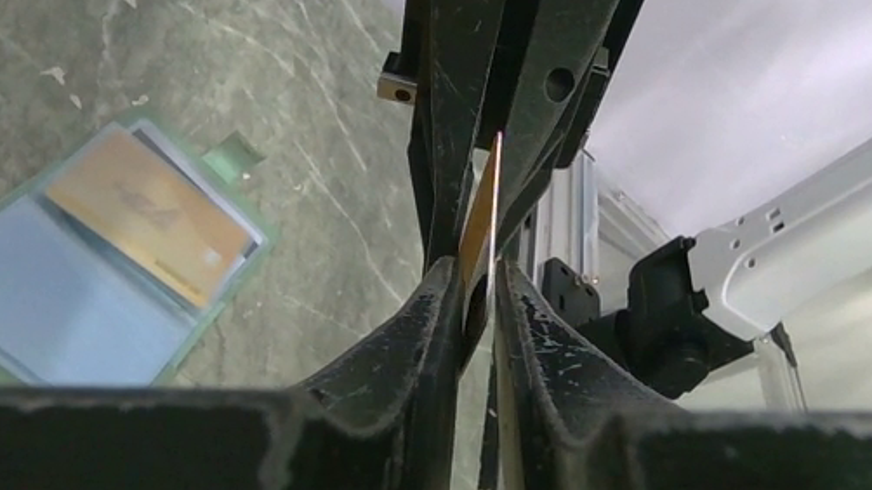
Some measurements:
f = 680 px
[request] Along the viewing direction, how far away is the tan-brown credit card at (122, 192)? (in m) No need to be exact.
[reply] 0.32 metres
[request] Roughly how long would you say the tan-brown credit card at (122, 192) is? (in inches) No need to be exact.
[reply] 3 inches
